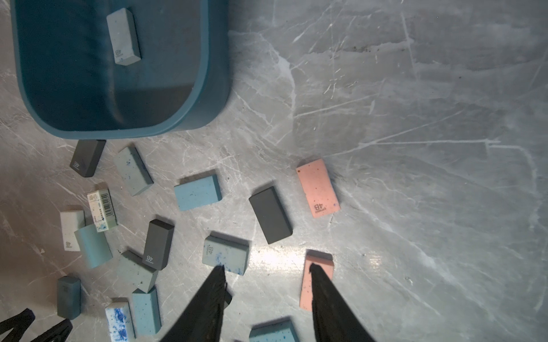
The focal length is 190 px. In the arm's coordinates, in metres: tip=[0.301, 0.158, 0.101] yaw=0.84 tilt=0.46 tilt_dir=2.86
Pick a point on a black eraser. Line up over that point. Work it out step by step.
Black eraser: pixel (269, 211)
Going straight down, the gripper lands at: (287, 222)
Error right in the picture ≈ -0.017 m
Error up in the picture ≈ 0.008 m
Picture right, in the arm's axes = (cos(yaw), sin(yaw)) = (cos(0.84), sin(0.84)) = (0.667, 0.745)
Picture up, in the arm's axes = (-sin(yaw), cos(yaw)) = (-0.745, 0.667)
Move = error right * picture right + error up * picture up = -0.017 * (0.667, 0.745) + 0.008 * (-0.745, 0.667) = (-0.017, -0.007) m
New position = tip + move = (0.301, 0.158) + (-0.017, -0.007) = (0.284, 0.151) m
Length of the move = sqrt((-0.017)^2 + (-0.007)^2) = 0.018 m
Lined up already (within 0.02 m)? 0.018 < 0.02, so yes
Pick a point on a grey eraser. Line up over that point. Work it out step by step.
Grey eraser: pixel (120, 23)
Going straight down, the gripper lands at: (287, 222)
Error right in the picture ≈ -0.166 m
Error up in the picture ≈ 0.178 m
Picture right, in the arm's axes = (cos(yaw), sin(yaw)) = (cos(0.84), sin(0.84)) = (0.667, 0.745)
Picture up, in the arm's axes = (-sin(yaw), cos(yaw)) = (-0.745, 0.667)
Move = error right * picture right + error up * picture up = -0.166 * (0.667, 0.745) + 0.178 * (-0.745, 0.667) = (-0.243, -0.005) m
New position = tip + move = (0.301, 0.158) + (-0.243, -0.005) = (0.058, 0.153) m
Length of the move = sqrt((-0.243)^2 + (-0.005)^2) = 0.243 m
Lined up already (within 0.02 m)? 0.243 >= 0.02, so no
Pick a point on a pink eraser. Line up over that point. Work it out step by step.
Pink eraser: pixel (314, 181)
Going straight down, the gripper lands at: (287, 222)
Error right in the picture ≈ 0.024 m
Error up in the picture ≈ 0.036 m
Picture right, in the arm's axes = (cos(yaw), sin(yaw)) = (cos(0.84), sin(0.84)) = (0.667, 0.745)
Picture up, in the arm's axes = (-sin(yaw), cos(yaw)) = (-0.745, 0.667)
Move = error right * picture right + error up * picture up = 0.024 * (0.667, 0.745) + 0.036 * (-0.745, 0.667) = (-0.011, 0.042) m
New position = tip + move = (0.301, 0.158) + (-0.011, 0.042) = (0.290, 0.200) m
Length of the move = sqrt((-0.011)^2 + 0.042^2) = 0.043 m
Lined up already (within 0.02 m)? 0.043 >= 0.02, so no
